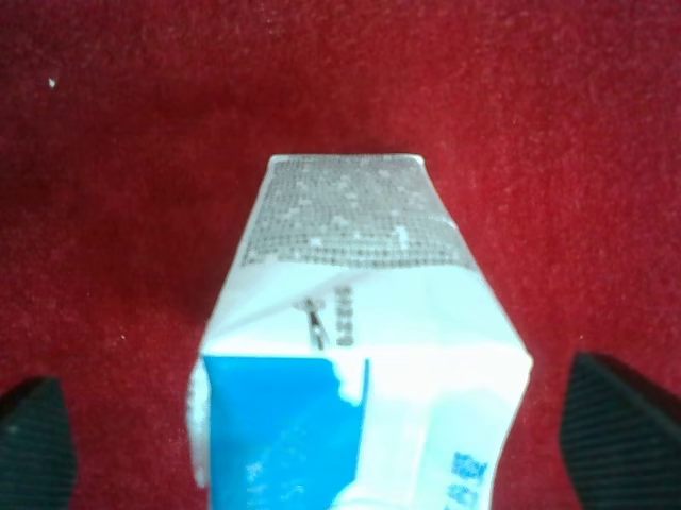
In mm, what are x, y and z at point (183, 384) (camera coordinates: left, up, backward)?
(50, -36, -201)

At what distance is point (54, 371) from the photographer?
19.8 centimetres

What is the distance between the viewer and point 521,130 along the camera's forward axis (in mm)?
176

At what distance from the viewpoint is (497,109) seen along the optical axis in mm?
173

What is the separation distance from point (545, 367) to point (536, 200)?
0.054m

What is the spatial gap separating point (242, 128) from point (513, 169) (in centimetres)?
7.4

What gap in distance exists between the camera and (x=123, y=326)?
0.193 m

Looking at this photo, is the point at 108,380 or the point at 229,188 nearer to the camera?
the point at 229,188

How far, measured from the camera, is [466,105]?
6.80 inches

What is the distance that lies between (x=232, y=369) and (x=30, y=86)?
4.91 inches

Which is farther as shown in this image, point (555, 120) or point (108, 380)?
point (108, 380)

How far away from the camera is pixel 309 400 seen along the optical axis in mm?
80

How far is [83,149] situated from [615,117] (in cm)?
14.1

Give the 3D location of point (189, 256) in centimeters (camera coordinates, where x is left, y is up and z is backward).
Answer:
(4.5, 0.3, -18.6)

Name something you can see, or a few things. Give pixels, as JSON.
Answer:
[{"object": "carton", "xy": [351, 340]}]

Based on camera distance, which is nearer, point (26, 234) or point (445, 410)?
point (445, 410)

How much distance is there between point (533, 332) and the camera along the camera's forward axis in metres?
0.199

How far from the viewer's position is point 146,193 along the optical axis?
7.02 inches
